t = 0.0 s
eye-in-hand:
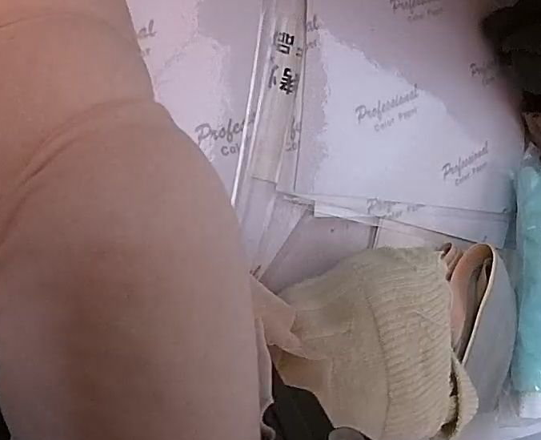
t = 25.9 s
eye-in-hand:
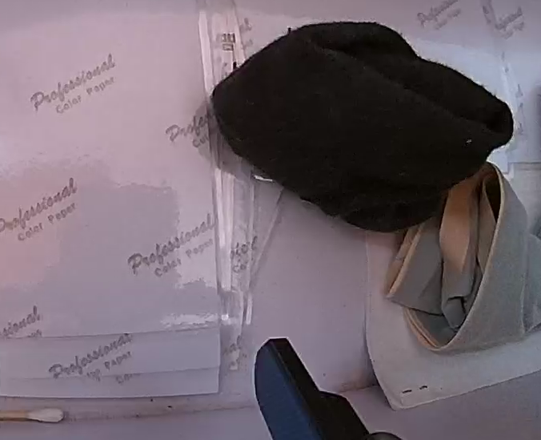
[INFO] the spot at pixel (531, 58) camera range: 0.242 m.
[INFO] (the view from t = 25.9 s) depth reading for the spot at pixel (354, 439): 0.081 m.
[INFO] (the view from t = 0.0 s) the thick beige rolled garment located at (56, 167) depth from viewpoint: 0.089 m.
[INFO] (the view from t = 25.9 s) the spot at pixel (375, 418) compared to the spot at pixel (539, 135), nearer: The spot at pixel (375, 418).
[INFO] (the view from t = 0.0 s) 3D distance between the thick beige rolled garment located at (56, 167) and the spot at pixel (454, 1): 0.189 m.
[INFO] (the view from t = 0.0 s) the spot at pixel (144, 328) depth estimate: 0.086 m.
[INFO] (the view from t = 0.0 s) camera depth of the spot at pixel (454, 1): 0.196 m.
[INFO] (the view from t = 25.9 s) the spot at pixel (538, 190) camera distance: 0.245 m.
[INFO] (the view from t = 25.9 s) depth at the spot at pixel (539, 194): 0.245 m.
